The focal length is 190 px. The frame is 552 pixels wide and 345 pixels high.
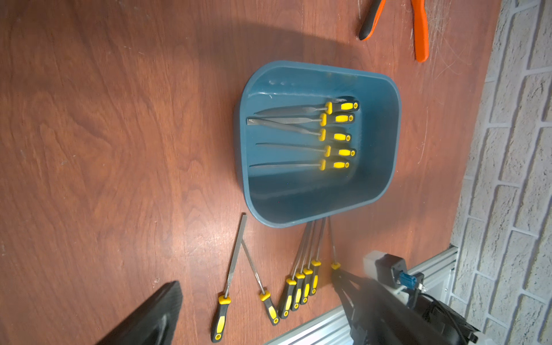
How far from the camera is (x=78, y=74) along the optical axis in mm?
176

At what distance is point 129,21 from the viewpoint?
0.184 m

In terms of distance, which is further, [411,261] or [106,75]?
[411,261]

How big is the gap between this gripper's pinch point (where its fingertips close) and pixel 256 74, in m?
0.162

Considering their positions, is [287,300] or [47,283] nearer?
[47,283]

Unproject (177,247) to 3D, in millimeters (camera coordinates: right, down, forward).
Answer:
(-117, 81, 242)

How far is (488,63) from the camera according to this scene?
51.1 cm

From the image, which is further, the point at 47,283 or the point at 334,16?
the point at 334,16

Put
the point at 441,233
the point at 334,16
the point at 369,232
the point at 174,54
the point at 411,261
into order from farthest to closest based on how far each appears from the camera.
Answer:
the point at 441,233 > the point at 411,261 > the point at 369,232 > the point at 334,16 > the point at 174,54

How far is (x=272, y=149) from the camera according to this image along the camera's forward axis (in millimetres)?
271

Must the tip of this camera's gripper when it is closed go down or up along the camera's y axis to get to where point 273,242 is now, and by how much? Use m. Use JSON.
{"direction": "down", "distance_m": 0.045}

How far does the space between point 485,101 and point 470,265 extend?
481 millimetres

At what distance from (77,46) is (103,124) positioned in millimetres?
64

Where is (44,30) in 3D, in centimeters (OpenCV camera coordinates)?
(-19.0, -11.6, 16.2)

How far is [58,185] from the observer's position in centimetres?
18.3

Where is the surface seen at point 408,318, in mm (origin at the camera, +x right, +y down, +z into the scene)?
(48, 46, 67)

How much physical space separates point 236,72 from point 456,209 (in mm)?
735

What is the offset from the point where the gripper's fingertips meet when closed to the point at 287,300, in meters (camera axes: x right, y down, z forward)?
(0.027, 0.142, 0.228)

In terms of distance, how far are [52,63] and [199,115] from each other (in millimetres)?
123

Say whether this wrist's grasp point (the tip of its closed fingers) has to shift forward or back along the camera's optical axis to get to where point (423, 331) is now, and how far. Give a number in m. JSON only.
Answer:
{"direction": "back", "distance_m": 0.033}

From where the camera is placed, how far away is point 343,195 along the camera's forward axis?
0.959 ft

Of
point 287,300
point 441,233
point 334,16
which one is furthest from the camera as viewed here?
point 441,233

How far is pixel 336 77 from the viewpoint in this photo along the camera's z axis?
0.232m

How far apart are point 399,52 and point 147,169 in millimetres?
448

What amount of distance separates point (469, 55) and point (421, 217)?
382 millimetres

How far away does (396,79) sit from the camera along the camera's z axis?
363 mm

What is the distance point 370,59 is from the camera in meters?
0.326
